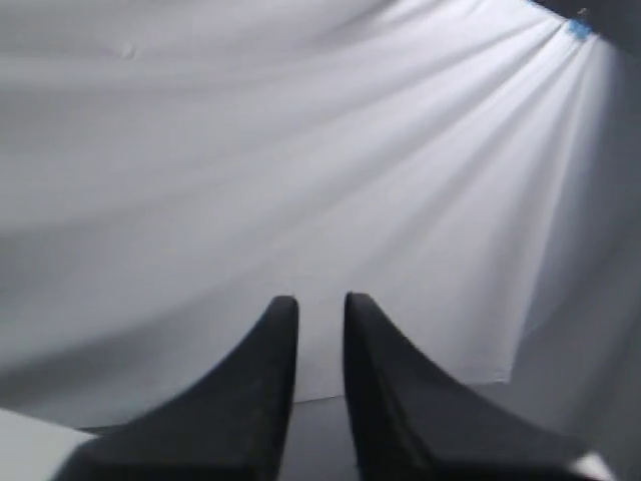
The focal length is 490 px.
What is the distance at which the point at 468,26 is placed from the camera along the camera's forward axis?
41.24 inches

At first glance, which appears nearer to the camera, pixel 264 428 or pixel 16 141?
pixel 264 428

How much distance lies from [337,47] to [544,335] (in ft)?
2.31

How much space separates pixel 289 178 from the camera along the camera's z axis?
901 millimetres

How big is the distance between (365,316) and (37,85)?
2.735 ft

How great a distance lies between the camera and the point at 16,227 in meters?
0.73

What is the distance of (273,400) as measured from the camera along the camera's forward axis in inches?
2.79

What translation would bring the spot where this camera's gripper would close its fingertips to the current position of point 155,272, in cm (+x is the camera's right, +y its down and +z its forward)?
(-26.0, 5.3, 66.5)

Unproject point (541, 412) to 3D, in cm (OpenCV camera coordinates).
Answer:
(43.5, 37.9, 97.5)

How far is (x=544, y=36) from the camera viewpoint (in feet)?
3.59

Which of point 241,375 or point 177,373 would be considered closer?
point 241,375

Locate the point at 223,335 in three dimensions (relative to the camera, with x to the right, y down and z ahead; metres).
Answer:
(-0.156, 0.192, 0.814)

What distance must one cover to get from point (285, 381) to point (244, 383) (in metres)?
0.01

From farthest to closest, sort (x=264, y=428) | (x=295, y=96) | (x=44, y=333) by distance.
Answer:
(x=295, y=96), (x=44, y=333), (x=264, y=428)

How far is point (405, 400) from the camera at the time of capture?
2.78 inches

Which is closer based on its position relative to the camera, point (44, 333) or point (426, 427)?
point (426, 427)

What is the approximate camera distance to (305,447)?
0.85 m

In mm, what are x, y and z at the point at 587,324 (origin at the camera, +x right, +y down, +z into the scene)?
(552, 217, 1023)

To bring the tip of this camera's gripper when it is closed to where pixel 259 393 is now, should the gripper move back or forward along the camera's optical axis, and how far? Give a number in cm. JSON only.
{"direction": "back", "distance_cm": 4.7}

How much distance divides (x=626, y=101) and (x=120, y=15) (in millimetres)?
1082

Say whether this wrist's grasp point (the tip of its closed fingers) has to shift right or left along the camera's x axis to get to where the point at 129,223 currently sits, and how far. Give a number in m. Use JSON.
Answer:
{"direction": "left", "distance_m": 0.301}

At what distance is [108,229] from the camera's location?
771 mm

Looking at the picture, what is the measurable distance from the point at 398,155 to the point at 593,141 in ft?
1.57

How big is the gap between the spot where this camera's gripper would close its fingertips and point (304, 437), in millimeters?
811

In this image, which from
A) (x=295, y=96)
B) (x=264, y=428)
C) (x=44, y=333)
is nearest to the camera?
(x=264, y=428)

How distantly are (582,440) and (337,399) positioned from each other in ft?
1.77

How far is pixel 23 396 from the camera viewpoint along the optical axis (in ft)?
2.37
